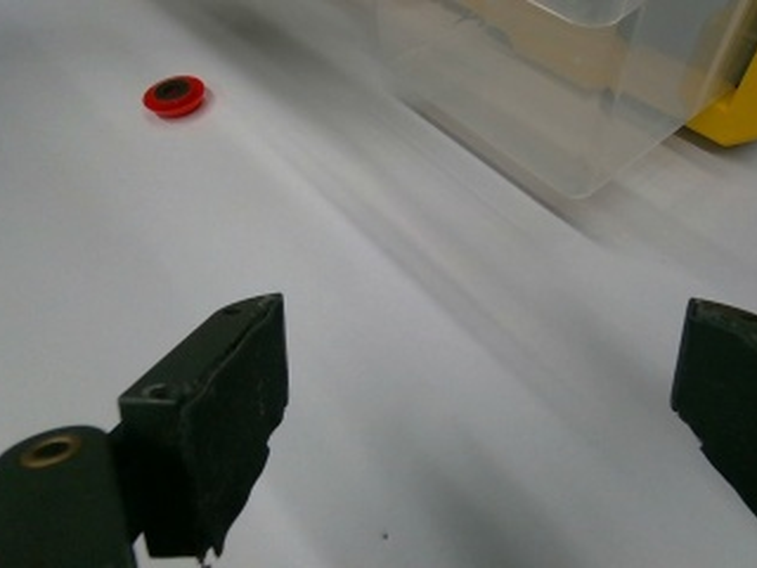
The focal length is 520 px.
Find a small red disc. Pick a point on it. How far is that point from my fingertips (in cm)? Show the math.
Where the fingertips would meet: at (470, 314), depth ≈ 11.2 cm
Small red disc: at (173, 98), depth ≈ 25.0 cm
Forward = object depth - fingertip depth = 25.0 - 11.2 = 13.8 cm
Right of the fingertips ≈ -13.4 cm
Down from the fingertips ≈ -9.7 cm
Total distance = √(forward² + right² + down²) = √(13.8² + (-13.4)² + (-9.7)²) = 21.5 cm
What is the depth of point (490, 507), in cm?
14.1
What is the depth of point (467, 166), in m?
0.221
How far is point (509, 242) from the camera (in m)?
0.195
